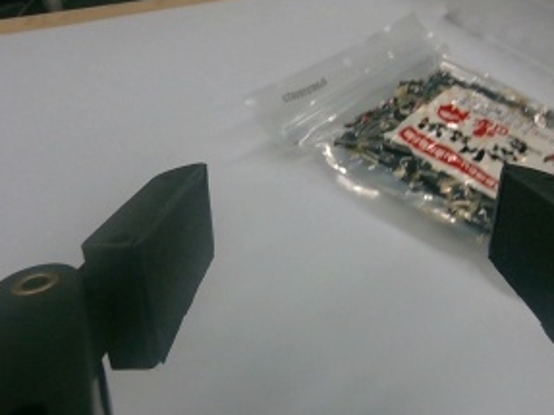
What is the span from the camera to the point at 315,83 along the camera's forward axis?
282 mm

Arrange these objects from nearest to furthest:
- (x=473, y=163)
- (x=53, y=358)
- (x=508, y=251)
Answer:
(x=53, y=358) → (x=508, y=251) → (x=473, y=163)

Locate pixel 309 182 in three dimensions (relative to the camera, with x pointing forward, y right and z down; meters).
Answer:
(0.243, 0.020, -0.015)

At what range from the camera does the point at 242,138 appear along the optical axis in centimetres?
26.9

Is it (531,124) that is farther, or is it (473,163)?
(531,124)

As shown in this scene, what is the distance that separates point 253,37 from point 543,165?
25.6cm

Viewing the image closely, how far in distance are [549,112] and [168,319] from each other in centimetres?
30.9

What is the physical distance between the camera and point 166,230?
0.267 ft

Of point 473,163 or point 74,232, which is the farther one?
point 473,163

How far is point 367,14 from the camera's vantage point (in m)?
0.42

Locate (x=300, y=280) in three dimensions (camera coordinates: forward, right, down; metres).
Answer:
(0.195, 0.011, 0.034)

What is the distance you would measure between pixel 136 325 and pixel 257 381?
99 mm

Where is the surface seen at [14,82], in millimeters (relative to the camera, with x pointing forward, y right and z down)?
(299, -173, -84)

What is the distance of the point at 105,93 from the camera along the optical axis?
0.29 m

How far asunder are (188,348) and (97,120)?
0.553ft

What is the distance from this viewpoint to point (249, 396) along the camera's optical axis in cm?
15.8

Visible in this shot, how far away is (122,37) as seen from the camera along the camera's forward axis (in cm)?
35.5

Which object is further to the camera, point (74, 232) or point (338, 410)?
point (74, 232)

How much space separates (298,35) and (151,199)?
33.5 cm

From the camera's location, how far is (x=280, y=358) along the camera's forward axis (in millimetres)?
168

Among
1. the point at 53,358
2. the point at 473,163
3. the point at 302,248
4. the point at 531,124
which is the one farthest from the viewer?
the point at 531,124

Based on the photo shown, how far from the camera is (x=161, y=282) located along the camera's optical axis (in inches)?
3.11

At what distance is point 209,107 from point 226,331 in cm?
16.7
